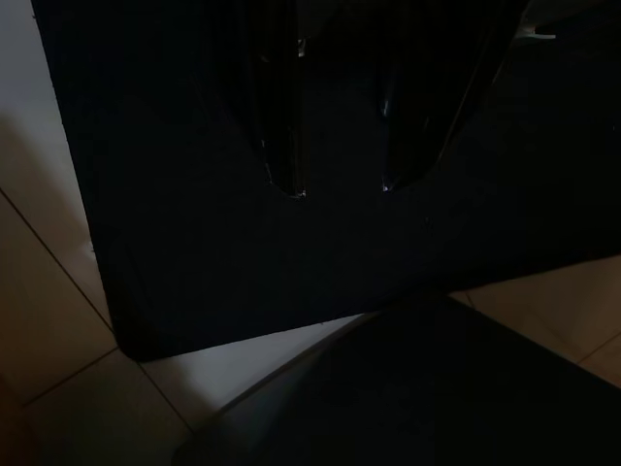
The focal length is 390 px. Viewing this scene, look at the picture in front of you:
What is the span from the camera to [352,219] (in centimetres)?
65.3

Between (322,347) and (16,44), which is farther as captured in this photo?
(322,347)

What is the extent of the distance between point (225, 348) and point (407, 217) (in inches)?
14.99

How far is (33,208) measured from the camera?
0.539 meters

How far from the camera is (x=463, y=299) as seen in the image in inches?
30.34

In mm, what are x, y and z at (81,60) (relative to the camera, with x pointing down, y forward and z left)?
(-245, 523, 317)

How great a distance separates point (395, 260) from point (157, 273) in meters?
0.397

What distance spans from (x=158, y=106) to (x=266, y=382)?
469 mm

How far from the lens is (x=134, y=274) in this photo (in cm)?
58.4

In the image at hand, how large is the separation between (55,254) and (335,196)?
426 millimetres

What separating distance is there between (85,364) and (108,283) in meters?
0.128

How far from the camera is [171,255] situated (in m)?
0.593

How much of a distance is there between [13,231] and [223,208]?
29.2cm

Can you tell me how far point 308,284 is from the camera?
0.653 m

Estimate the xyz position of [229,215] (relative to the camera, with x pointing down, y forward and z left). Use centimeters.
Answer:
(-4.0, 60.3, 13.1)

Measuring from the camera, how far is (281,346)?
663mm

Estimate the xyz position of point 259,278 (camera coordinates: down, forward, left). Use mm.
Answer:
(61, 631, 87)

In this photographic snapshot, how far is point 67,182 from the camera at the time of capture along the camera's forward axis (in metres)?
0.544

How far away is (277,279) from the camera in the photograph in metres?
0.638
